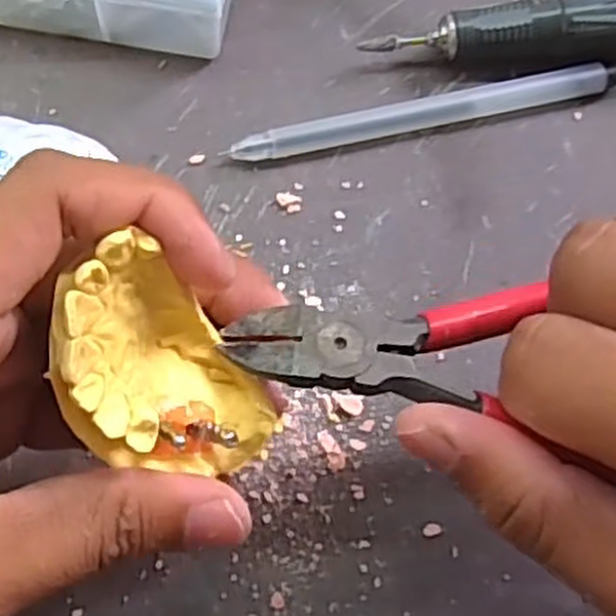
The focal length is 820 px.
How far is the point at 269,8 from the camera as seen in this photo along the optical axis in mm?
276

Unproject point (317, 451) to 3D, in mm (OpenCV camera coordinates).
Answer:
(2, 39, 239)

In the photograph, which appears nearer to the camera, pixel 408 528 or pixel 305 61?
pixel 408 528

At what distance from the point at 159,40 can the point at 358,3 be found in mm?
71

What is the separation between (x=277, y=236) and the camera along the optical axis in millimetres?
254

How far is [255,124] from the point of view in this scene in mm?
264

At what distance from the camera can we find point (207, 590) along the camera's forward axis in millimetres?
227

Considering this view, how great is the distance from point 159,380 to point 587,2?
18.4 centimetres

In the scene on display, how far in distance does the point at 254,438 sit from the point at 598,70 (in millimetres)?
169

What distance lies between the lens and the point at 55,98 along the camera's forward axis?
0.260 meters

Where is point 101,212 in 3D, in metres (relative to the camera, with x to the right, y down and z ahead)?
(-0.040, -0.018, 0.153)

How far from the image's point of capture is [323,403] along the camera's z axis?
0.242m

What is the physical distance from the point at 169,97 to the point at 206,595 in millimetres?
151

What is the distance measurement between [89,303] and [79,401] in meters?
0.019

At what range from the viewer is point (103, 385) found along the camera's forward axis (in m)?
0.163

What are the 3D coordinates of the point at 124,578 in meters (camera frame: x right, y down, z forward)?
(-0.049, 0.071, 0.225)

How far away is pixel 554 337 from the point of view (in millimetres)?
165

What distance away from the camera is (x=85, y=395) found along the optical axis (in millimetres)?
158

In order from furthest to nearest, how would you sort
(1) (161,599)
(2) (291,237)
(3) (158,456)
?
(2) (291,237), (1) (161,599), (3) (158,456)

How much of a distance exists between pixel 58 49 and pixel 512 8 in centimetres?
14.9

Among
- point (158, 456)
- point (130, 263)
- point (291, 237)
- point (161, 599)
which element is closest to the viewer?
point (130, 263)

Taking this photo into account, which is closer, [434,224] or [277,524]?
[277,524]
